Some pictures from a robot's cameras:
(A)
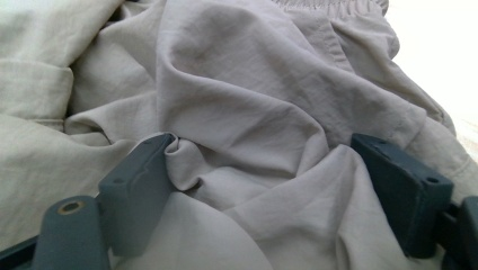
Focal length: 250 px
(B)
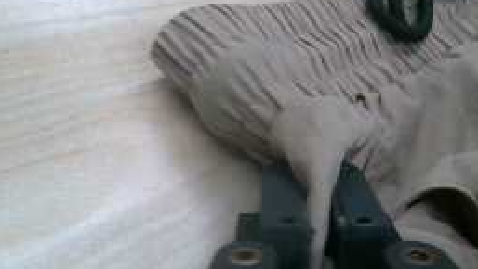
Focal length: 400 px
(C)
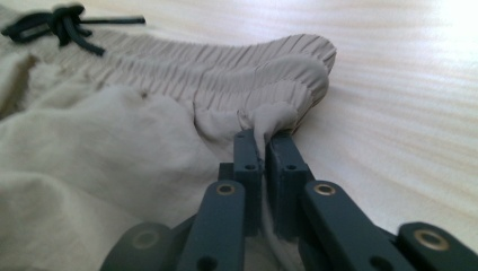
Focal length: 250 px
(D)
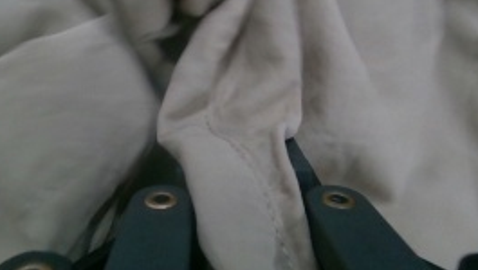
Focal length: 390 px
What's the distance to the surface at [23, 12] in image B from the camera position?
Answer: Seen from the camera, the surface at [23, 12] in image B lies at a depth of 4.7 in.
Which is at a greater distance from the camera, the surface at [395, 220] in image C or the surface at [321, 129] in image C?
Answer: Of the two, the surface at [395, 220] in image C and the surface at [321, 129] in image C, the farther is the surface at [321, 129] in image C.
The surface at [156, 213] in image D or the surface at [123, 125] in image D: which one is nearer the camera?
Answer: Of the surface at [156, 213] in image D and the surface at [123, 125] in image D, the one in front from the camera's view is the surface at [156, 213] in image D.
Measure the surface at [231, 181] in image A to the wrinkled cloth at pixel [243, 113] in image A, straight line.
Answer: The real-world distance between the surface at [231, 181] in image A and the wrinkled cloth at pixel [243, 113] in image A is approximately 1.0 in.
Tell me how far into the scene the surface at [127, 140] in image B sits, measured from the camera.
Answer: Relative to the camera, the surface at [127, 140] in image B sits at a depth of 4.4 in.
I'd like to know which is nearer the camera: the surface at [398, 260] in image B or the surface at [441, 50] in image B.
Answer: Comparing how far the surface at [398, 260] in image B and the surface at [441, 50] in image B are from the camera, the nearer is the surface at [398, 260] in image B.
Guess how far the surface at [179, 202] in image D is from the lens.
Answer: The distance between the lens and the surface at [179, 202] in image D is 2.8 in.
